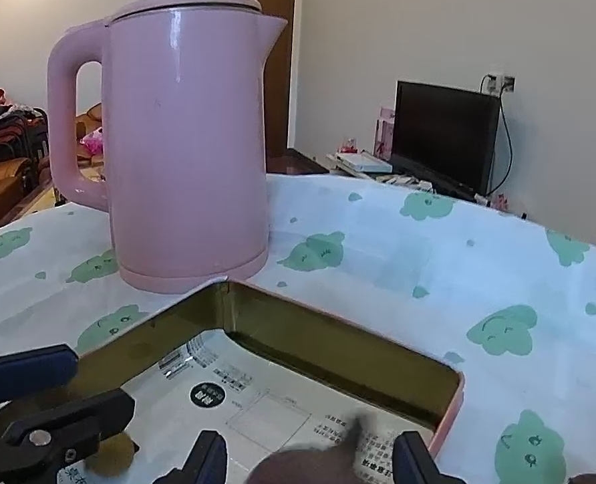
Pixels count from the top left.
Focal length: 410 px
Which is at a greater distance from the camera, the desk seen at 536,276 or the spot at 193,51?
(A) the spot at 193,51
(B) the desk seen at 536,276
(B)
Can you tell how far the spot at 445,3 is from the camera?
(A) 263.7 cm
(B) 184.5 cm
(B)
Need depth of the tin tray seen at 343,353 from the camera.
(A) 20.7 cm
(B) 14.6 cm
(C) 10.3 cm
(A)
what's the gap in depth from the spot at 180,280 to the spot at 312,69
(A) 217.7 cm
(B) 811.9 cm
(C) 523.6 cm
(D) 337.6 cm
(D)
Next: depth of the spot at 46,28 minus depth of the spot at 81,279.
(A) 285.0 cm
(B) 142.8 cm
(A)
